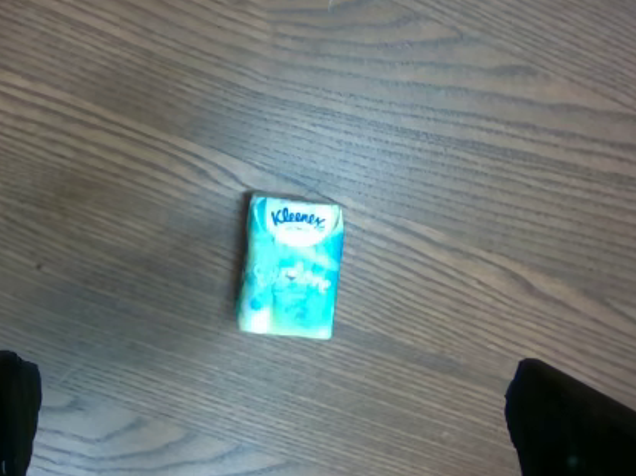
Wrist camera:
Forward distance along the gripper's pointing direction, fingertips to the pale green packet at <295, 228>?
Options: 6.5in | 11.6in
6.5in
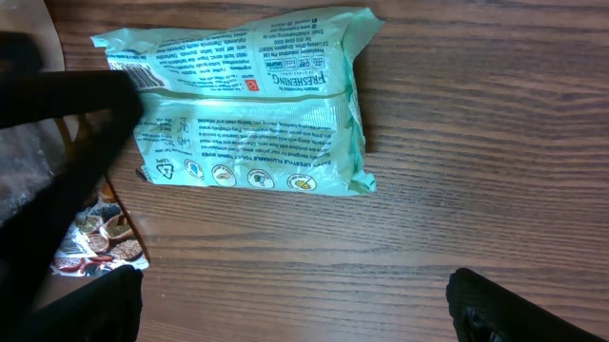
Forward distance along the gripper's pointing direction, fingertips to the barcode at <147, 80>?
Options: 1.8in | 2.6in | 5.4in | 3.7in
2.6in
